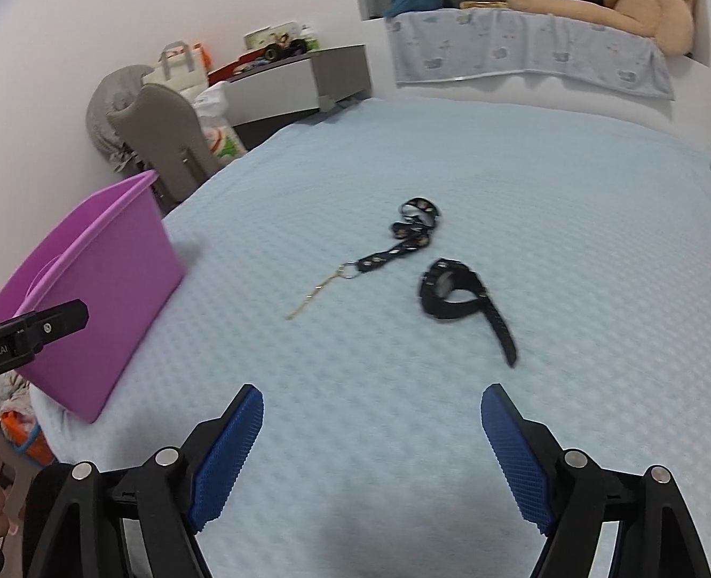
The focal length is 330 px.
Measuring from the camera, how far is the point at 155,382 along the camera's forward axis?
34.1 cm

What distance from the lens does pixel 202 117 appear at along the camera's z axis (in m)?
0.87

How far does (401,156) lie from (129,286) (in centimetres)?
57.8

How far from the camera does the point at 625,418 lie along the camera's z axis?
203 mm

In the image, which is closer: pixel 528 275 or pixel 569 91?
pixel 528 275

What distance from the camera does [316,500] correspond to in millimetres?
221

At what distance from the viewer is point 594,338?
10.71 inches

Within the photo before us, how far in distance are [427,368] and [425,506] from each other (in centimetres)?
12.7

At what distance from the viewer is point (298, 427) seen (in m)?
0.27

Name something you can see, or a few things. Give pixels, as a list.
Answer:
- black wristwatch [451,291]
- thin gold chain [326,281]

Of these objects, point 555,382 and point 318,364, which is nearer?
point 555,382

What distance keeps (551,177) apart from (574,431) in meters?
0.50

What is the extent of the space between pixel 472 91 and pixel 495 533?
136.4 cm

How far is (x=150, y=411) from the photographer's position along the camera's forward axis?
31.0cm

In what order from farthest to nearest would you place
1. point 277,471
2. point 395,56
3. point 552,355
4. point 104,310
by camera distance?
1. point 395,56
2. point 104,310
3. point 552,355
4. point 277,471

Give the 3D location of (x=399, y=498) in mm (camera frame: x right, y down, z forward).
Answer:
(32, 159, 212)

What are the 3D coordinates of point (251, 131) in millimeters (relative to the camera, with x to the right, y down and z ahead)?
(-410, -617, 1135)

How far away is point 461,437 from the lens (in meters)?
0.24
